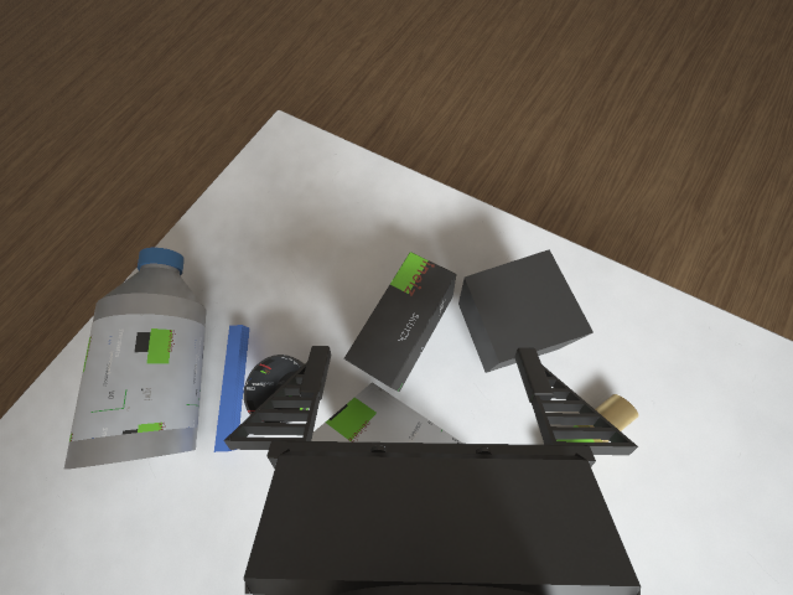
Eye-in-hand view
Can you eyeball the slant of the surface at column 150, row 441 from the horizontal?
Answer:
Approximately 53°.
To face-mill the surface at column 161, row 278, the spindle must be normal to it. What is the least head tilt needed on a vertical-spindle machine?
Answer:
Approximately 56°.
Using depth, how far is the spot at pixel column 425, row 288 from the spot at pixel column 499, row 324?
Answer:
Approximately 5 cm.
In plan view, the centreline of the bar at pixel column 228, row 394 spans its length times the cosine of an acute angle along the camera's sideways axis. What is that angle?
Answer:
Approximately 87°.
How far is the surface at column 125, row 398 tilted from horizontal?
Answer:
Approximately 27°.
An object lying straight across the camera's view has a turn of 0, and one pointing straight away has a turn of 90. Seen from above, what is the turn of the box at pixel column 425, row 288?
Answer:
Approximately 59°.
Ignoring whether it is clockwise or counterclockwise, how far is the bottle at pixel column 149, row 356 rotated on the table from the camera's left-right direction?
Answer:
Approximately 83°.
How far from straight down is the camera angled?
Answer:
Approximately 20°.
